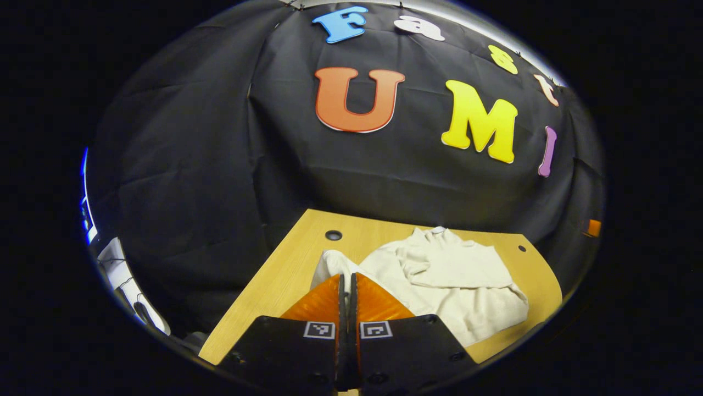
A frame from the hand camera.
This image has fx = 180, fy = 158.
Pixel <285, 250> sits 41.2cm from the camera.
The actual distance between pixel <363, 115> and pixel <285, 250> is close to 51.8cm.
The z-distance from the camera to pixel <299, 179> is 62.7cm.
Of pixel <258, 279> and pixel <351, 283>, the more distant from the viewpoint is pixel <258, 279>.
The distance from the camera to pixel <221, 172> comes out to 47.6cm.
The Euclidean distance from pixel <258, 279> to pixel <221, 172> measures 42.3cm.
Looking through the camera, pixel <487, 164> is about 47.9cm away.
